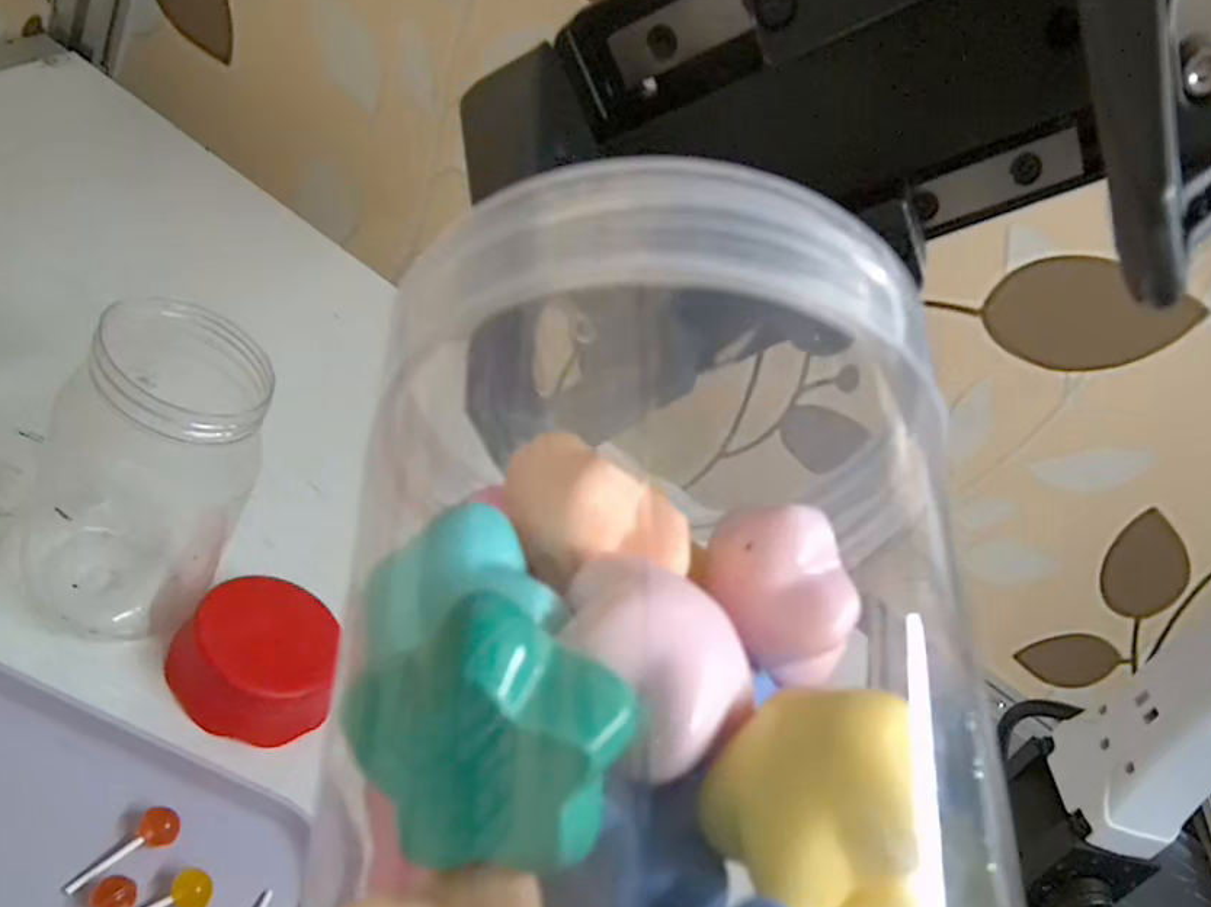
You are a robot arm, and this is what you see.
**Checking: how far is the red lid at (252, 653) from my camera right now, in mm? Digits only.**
422

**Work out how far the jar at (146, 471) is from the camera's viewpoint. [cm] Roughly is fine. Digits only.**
36

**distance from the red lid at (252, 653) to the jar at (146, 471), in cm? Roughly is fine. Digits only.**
9

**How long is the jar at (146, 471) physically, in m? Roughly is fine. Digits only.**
0.14

